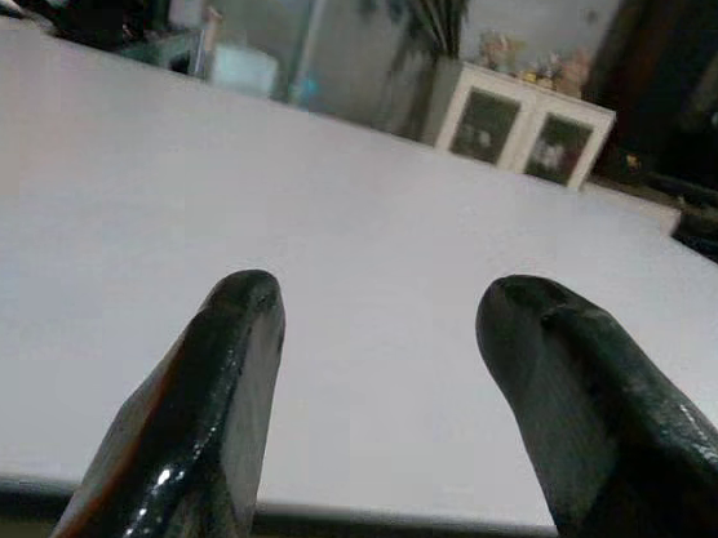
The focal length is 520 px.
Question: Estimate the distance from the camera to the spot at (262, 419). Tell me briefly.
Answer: Estimated at 92 mm.

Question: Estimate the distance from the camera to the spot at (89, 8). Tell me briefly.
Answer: Estimated at 979 mm.

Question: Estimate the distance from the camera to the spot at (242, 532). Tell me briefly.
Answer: Estimated at 70 mm.

